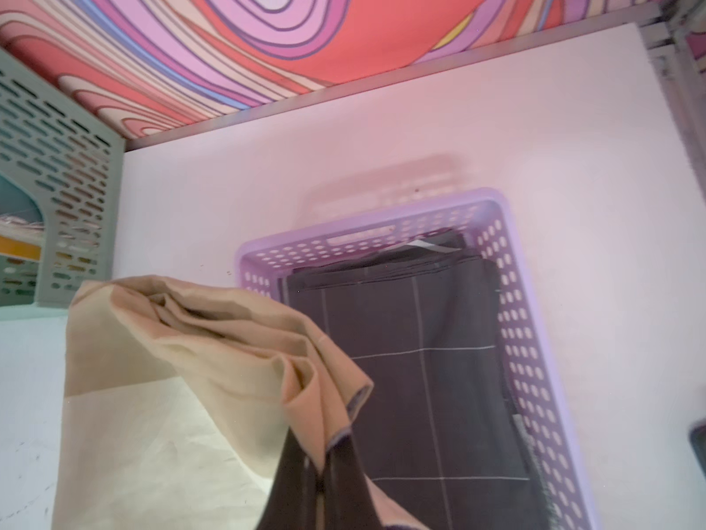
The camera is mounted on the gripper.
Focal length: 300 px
- Distance of the spot at pixel (661, 251) from the lens in inches? Answer in a sentence.
- The spot at pixel (661, 251) is at a depth of 12.7 inches.
- From the camera, how far is the spot at pixel (77, 42) in inches? Answer in a sentence.
- The distance from the camera to the spot at pixel (77, 42) is 13.2 inches.
- How long would a straight line from the spot at pixel (589, 104) to the spot at pixel (661, 251) be in inches? Answer in a sentence.
- distance from the spot at pixel (589, 104) to the spot at pixel (661, 251) is roughly 6.7 inches
- What's the range from the camera to the spot at pixel (589, 104) in inches? Answer in a sentence.
- Measured from the camera, the spot at pixel (589, 104) is 14.4 inches away.
- What's the range from the camera to the spot at pixel (572, 92) in inches? Answer in a sentence.
- The photo places the spot at pixel (572, 92) at a depth of 14.6 inches.
- Kindly provide the distance between the spot at pixel (571, 277) and the spot at pixel (572, 92). Use inches. Answer in a sentence.
- The spot at pixel (571, 277) and the spot at pixel (572, 92) sit about 8.2 inches from each other.
- Farther one, the spot at pixel (43, 317) or the spot at pixel (571, 277)? Answer in a sentence.
- Of the spot at pixel (43, 317) and the spot at pixel (571, 277), the one farther from the camera is the spot at pixel (43, 317).
- What is the depth value of the spot at pixel (520, 54) in inches? Answer in a sentence.
- Along the camera's viewing axis, the spot at pixel (520, 54) is 15.5 inches out.
